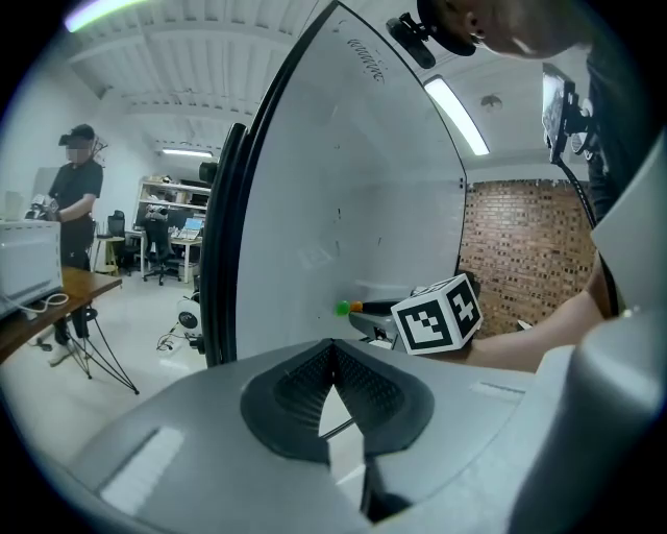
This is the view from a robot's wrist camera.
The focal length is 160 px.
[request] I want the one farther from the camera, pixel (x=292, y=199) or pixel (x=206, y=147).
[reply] pixel (x=206, y=147)
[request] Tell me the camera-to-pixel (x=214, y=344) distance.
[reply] 149 mm
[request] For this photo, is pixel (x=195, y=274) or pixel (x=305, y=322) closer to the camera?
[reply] pixel (x=305, y=322)
